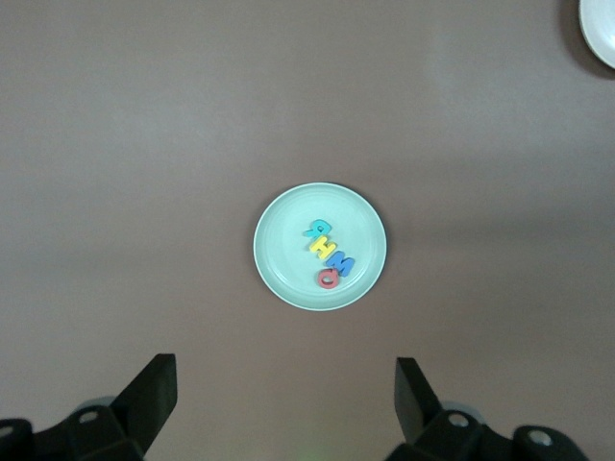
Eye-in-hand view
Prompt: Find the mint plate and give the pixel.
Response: (283, 250)

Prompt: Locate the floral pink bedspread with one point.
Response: Floral pink bedspread not found

